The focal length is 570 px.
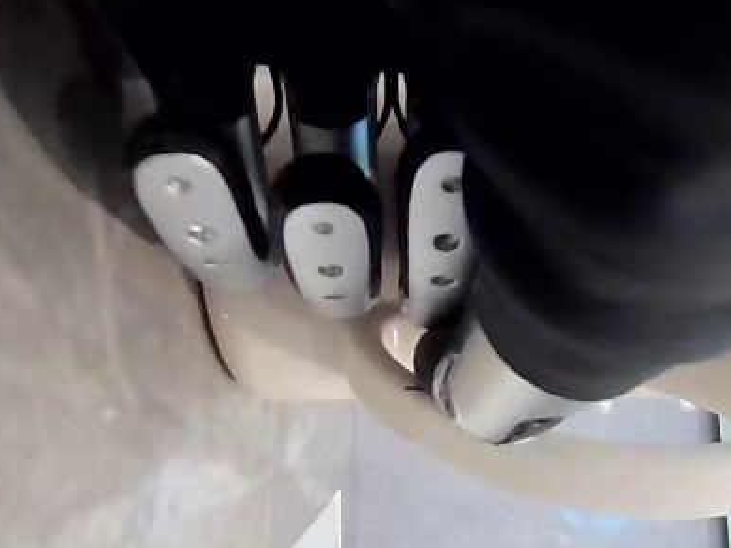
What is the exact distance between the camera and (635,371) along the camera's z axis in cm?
8.3

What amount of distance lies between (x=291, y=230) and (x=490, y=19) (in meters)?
0.049

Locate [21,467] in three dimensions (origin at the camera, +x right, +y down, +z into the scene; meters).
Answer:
(-0.052, 0.030, 0.090)

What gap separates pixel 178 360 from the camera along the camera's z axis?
0.136m

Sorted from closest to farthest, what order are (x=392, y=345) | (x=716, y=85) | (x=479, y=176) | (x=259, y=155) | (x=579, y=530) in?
(x=716, y=85) < (x=479, y=176) < (x=259, y=155) < (x=392, y=345) < (x=579, y=530)

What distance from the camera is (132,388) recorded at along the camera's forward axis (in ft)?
0.397

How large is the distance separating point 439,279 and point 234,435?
3.71 inches

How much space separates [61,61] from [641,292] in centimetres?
8.9

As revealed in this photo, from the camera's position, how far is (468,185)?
8.2cm

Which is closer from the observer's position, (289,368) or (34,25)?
(34,25)

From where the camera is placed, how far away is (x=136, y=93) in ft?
0.365

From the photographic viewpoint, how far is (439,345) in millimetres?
115

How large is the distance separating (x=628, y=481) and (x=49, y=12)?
5.44 inches

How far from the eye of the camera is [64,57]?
0.093m

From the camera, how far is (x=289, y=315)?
145 millimetres

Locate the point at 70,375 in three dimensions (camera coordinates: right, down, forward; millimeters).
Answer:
(-51, 18, 104)

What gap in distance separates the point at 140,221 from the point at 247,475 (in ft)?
0.343

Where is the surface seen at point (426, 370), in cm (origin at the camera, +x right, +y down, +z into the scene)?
(1.3, 2.1, 12.0)

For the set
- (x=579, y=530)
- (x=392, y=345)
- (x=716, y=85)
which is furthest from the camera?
(x=579, y=530)

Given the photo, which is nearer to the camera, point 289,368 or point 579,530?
point 289,368

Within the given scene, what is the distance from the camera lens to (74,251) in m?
0.095

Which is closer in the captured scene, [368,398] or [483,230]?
[483,230]
